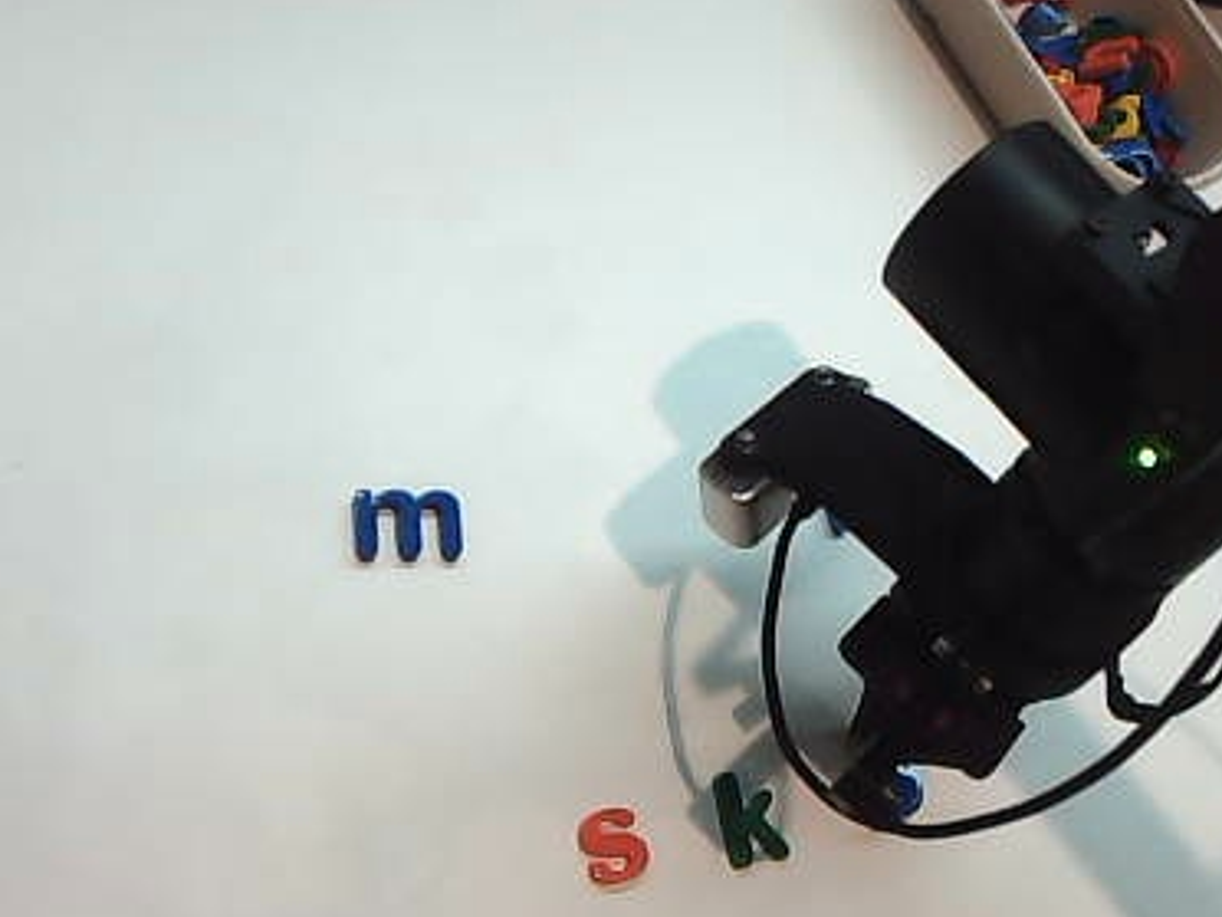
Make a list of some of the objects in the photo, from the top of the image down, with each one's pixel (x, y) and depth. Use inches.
blue letter m: [408, 511], 19.1 in
red letter s: [606, 836], 18.7 in

